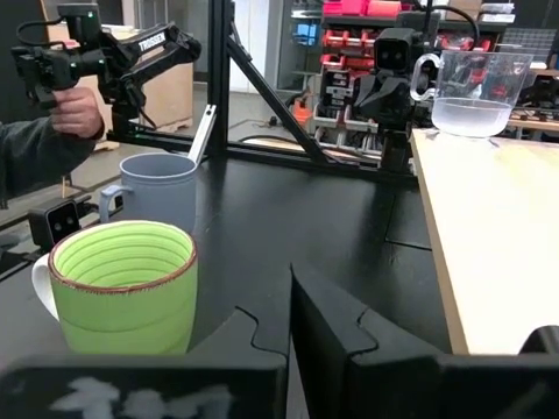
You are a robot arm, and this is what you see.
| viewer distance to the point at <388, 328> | 3 inches |
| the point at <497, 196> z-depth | 11 inches |
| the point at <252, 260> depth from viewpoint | 18 inches |
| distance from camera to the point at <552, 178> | 13 inches |
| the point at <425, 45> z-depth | 21 inches |
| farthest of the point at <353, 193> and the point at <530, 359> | The point at <353, 193> |
